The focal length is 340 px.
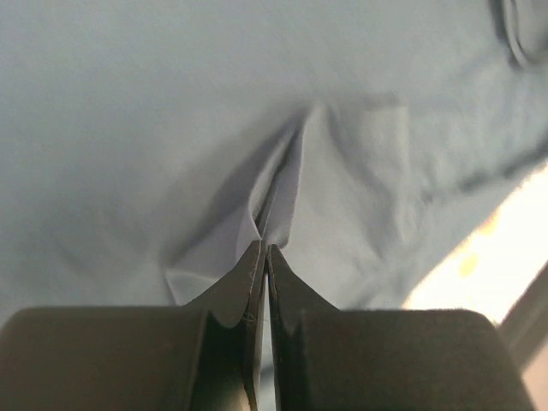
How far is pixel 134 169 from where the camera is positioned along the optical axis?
0.608 ft

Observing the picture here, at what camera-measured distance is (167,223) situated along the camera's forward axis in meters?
0.201

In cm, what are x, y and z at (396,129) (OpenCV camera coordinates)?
(8.9, -5.5, 23.1)

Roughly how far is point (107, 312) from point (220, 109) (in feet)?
0.571

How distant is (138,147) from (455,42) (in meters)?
0.233

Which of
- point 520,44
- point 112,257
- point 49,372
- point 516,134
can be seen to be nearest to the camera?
point 49,372

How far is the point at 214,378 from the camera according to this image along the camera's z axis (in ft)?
0.133

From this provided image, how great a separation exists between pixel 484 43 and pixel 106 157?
28.0cm

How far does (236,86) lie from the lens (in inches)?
7.59

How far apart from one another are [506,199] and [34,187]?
1.240ft

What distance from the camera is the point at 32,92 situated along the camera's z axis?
15.8cm

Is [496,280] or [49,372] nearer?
[49,372]

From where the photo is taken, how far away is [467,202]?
29.7cm

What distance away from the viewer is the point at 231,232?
8.26 inches

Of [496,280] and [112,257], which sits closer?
[112,257]

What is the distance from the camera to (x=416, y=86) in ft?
0.789

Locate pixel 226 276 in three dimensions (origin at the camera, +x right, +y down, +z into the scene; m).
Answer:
(-0.012, 0.020, 0.102)
